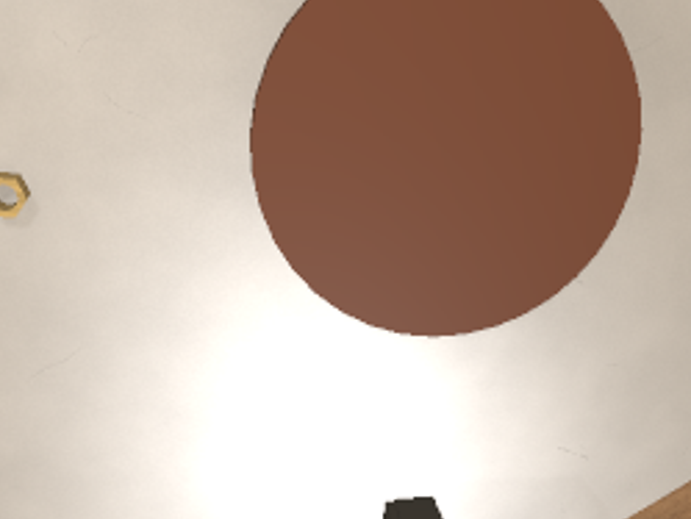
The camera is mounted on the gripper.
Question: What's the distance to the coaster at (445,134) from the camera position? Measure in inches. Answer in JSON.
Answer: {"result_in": 7.0}

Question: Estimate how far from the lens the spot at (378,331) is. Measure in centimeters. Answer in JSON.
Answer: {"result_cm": 19.9}

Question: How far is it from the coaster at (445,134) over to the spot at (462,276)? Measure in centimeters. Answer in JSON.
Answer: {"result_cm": 3.8}

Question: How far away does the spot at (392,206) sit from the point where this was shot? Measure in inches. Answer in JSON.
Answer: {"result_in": 7.1}

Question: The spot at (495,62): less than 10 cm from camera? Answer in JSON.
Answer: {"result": false}

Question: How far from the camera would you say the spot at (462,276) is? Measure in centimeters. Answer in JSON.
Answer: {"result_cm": 19.3}

